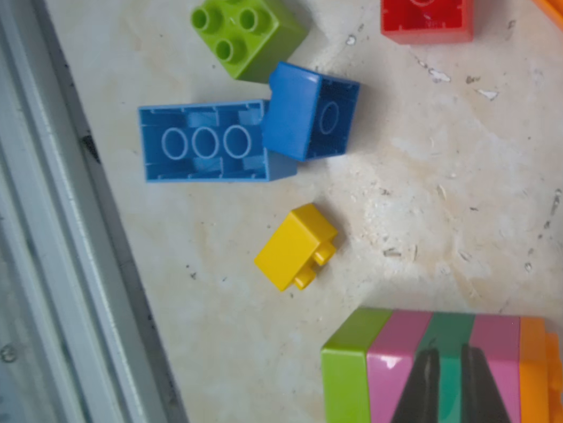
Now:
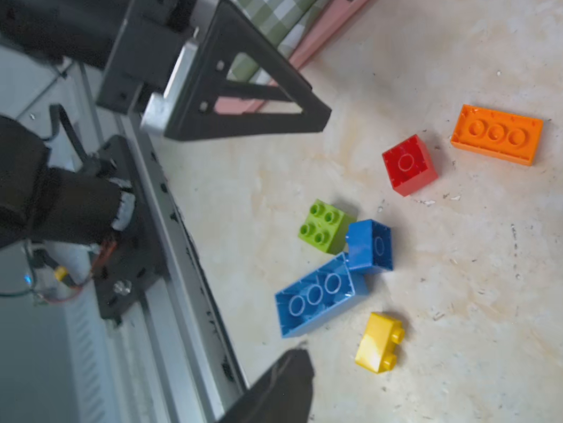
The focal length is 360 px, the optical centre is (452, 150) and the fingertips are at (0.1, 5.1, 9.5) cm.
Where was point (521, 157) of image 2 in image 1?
out of view
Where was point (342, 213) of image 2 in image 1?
[276, 19]
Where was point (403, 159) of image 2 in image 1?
out of view
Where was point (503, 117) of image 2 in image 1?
out of view
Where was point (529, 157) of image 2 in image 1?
out of view
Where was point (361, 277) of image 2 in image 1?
[285, 161]
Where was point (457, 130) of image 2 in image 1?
out of view
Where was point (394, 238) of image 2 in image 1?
[361, 104]
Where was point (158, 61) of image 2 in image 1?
out of view
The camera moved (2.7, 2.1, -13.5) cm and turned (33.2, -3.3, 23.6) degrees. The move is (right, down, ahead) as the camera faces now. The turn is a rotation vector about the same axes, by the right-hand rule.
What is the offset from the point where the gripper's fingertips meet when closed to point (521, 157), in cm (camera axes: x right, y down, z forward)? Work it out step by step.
Match in image 1: out of view, so can't triangulate
Estimated depth: about 25.3 cm
Right of the camera = (x - centre x) * depth / focal length = (521 - 452) * 25.3 / 360 = 4.8 cm
Down from the camera = (y - centre y) * depth / focal length = (157 - 150) * 25.3 / 360 = 0.5 cm
From the fingertips = (right, down, depth) - fingertips = (4.8, 0.5, 25.3) - (0.1, 5.1, 9.5) = (4.7, -4.6, 15.8) cm
Between the fingers? no
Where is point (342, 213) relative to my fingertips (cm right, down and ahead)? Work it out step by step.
Match in image 1: (276, 19)
Lens distortion: small, but non-square pixels can throw off triangulation
Estimated depth: about 27.8 cm
Right of the camera: about -8.5 cm
Down from the camera: about 4.5 cm
From the fingertips = (right, down, depth) - fingertips = (-8.5, 4.5, 27.8) - (0.1, 5.1, 9.5) = (-8.6, -0.6, 18.3) cm
Between the fingers? no
